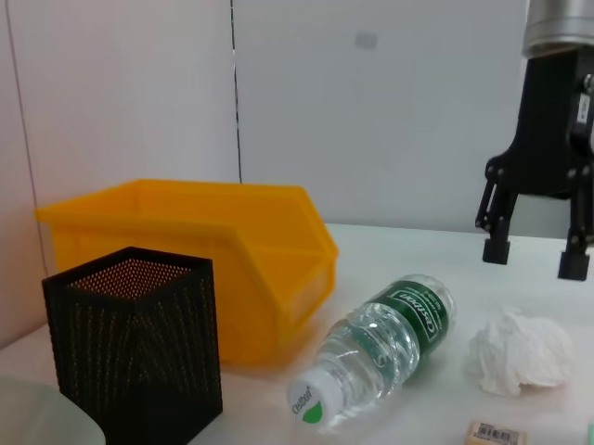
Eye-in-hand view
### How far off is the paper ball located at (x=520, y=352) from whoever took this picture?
385 millimeters

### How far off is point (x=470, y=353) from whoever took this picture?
422 millimeters

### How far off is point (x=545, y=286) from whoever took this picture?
583 millimeters

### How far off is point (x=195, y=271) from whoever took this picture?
338 millimeters

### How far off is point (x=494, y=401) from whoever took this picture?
388 millimeters

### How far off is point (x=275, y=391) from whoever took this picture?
407 millimeters

